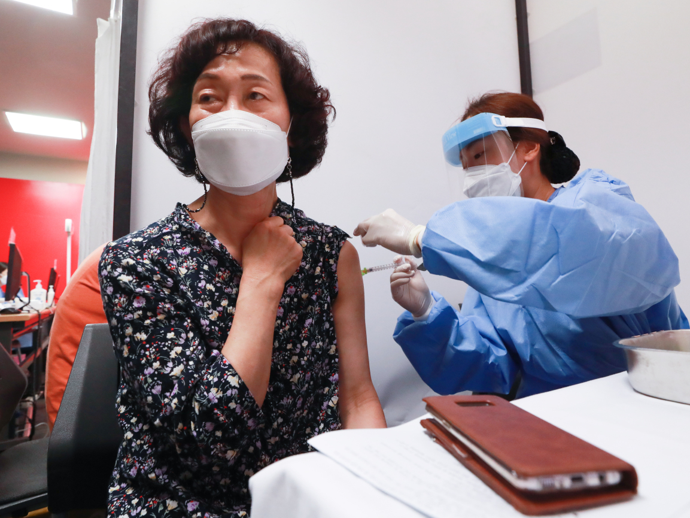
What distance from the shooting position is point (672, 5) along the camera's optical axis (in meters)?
1.53

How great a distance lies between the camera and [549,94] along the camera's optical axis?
200 centimetres

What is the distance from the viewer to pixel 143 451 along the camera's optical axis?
28.3 inches

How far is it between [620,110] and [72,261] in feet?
25.6

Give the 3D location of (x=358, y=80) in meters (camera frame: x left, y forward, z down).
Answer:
(-0.06, 1.55, -0.71)

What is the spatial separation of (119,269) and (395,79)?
1349 millimetres

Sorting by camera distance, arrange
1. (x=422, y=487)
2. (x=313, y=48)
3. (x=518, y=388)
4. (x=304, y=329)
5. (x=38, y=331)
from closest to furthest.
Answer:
1. (x=422, y=487)
2. (x=304, y=329)
3. (x=518, y=388)
4. (x=313, y=48)
5. (x=38, y=331)

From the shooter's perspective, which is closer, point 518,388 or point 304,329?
point 304,329

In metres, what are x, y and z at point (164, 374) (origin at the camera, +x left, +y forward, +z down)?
(0.31, 0.67, 0.20)

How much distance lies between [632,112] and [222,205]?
176 centimetres

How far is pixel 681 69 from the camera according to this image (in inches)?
59.2

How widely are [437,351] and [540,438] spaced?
841 mm

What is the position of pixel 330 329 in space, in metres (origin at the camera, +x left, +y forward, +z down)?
(0.04, 0.96, 0.18)

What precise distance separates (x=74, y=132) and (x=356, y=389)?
650 cm

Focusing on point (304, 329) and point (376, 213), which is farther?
point (376, 213)

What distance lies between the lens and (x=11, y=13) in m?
3.09

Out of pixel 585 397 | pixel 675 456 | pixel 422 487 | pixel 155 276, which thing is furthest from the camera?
pixel 155 276

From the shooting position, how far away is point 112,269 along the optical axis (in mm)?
731

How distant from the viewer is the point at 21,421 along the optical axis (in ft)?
9.69

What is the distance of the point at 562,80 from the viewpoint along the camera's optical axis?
193 cm

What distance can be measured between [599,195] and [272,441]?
862mm

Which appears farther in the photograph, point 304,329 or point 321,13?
point 321,13

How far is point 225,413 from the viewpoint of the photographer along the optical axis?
64cm
